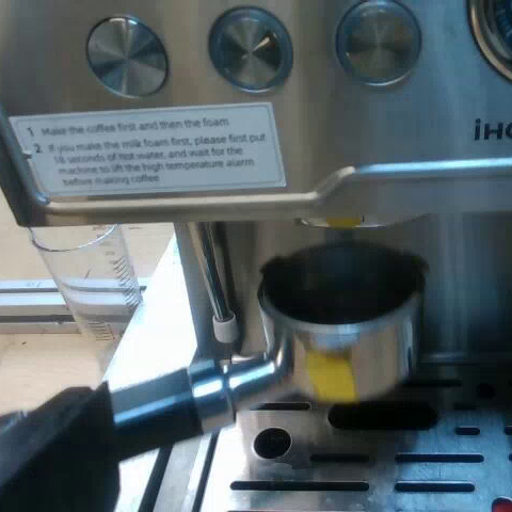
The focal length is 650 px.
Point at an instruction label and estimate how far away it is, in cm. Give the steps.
Pixel: (150, 147)
Endpoints: (27, 158), (278, 144)
Size in pixels = sqrt((278 - 27)^2 + (158 - 144)^2) = 251 px
Actual size: about 7.0 cm
Distance from the camera = focal length * actual size / size in pixels = 650 * 7.0 / 251 = 18.1 cm
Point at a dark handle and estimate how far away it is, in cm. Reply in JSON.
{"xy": [156, 413], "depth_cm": 22.1}
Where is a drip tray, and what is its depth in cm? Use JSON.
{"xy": [433, 459], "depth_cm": 31.4}
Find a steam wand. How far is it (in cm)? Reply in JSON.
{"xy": [211, 277], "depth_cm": 34.2}
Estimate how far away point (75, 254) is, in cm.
38.5
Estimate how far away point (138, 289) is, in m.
0.431
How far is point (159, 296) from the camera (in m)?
0.437
